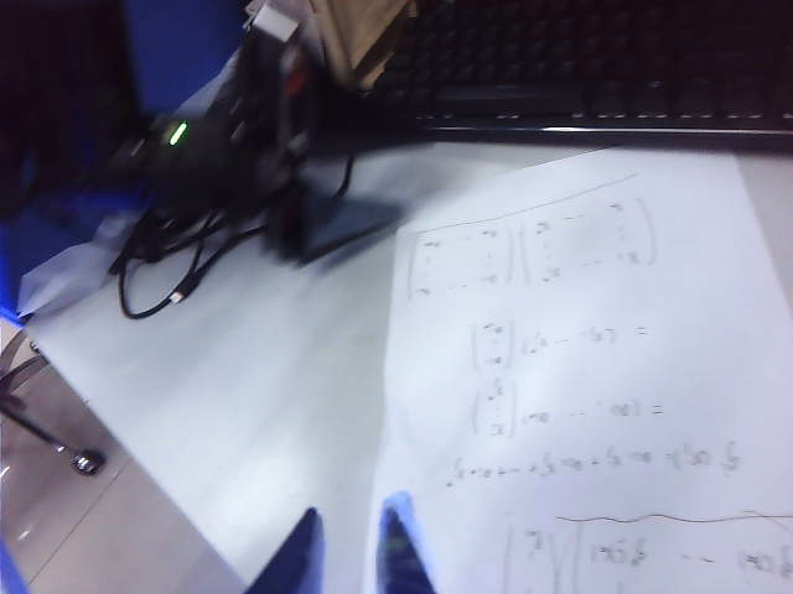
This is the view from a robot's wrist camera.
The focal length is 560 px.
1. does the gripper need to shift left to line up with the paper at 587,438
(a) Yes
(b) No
b
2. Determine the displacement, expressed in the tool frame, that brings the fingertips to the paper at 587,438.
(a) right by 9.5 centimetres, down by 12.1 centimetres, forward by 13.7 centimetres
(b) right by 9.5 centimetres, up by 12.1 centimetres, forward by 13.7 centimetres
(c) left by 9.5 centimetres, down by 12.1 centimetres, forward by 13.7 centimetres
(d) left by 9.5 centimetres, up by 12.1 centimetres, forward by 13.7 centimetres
a
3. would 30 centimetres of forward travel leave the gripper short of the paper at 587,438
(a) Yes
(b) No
b
